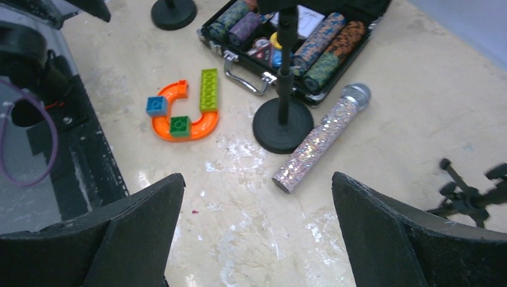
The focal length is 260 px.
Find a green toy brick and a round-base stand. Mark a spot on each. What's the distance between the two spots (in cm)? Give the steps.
Green toy brick: pixel (180, 122), depth ≈ 45.0 cm
Round-base stand: pixel (278, 137), depth ≈ 44.8 cm
Offset across the image ≈ 17.3 cm
Depth offset = 45.0 - 44.8 = 0.2 cm
Total distance = sqrt(offset across the image^2 + depth offset^2) = sqrt(17.3^2 + 0.2^2) = 17.3 cm
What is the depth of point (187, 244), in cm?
40.3
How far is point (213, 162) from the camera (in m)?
0.456
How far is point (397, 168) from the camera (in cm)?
42.6
